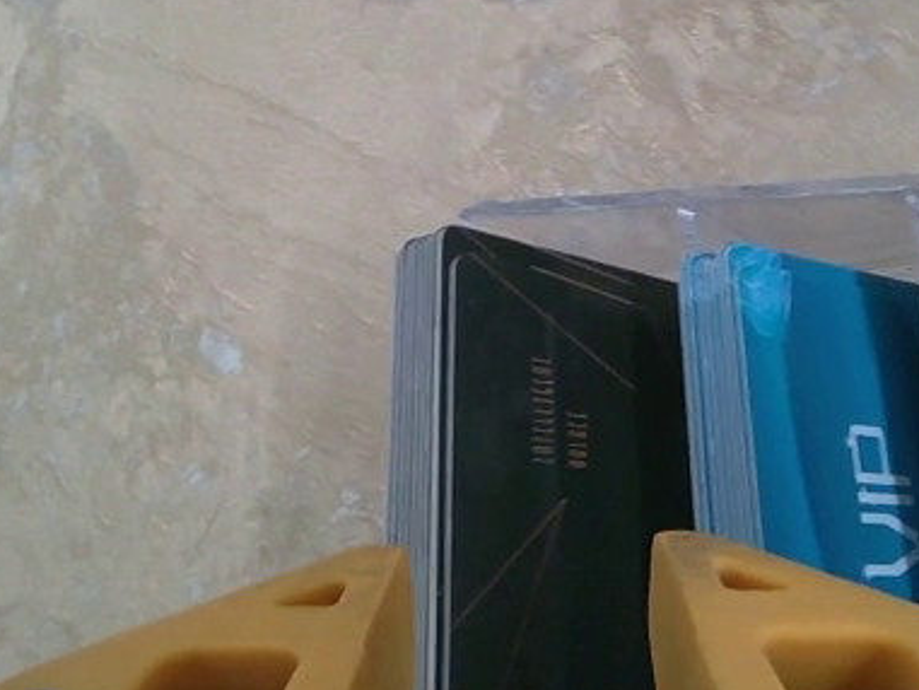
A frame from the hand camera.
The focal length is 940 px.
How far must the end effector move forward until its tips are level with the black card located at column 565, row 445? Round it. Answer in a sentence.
The gripper's remaining advance to be level with the black card located at column 565, row 445 is 3 centimetres.
